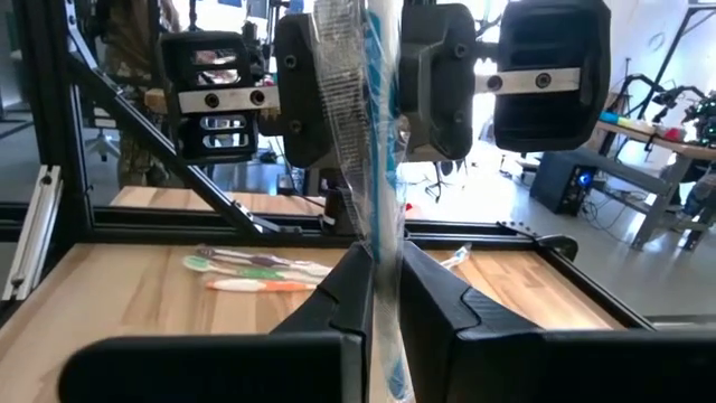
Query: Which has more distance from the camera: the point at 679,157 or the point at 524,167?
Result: The point at 524,167
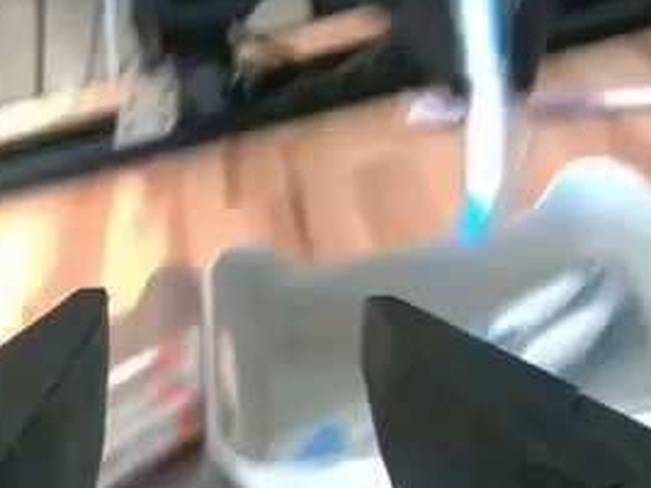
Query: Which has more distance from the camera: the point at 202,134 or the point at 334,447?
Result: The point at 202,134
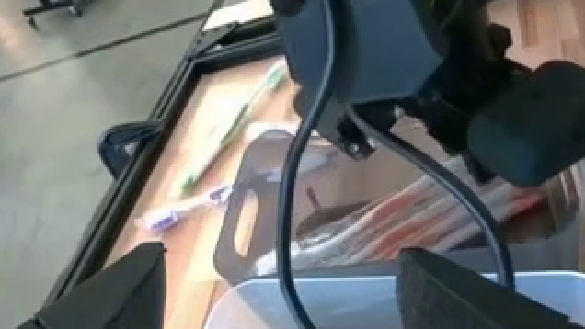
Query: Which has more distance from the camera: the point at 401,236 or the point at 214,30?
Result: The point at 214,30
